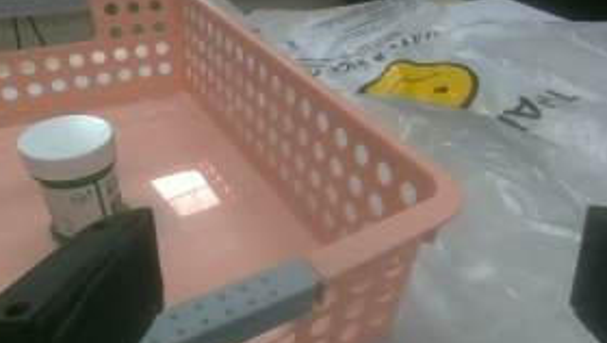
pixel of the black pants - Black pants not found.
